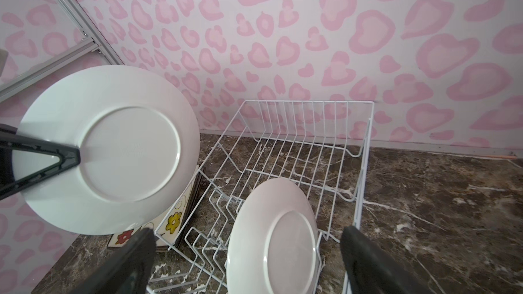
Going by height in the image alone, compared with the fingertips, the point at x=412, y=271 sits lower.
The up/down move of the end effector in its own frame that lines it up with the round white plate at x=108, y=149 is 0.024 m down.
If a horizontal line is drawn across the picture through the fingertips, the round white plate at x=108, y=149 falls above it.
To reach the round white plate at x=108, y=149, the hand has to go left.
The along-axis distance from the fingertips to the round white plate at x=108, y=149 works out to 0.112 m.
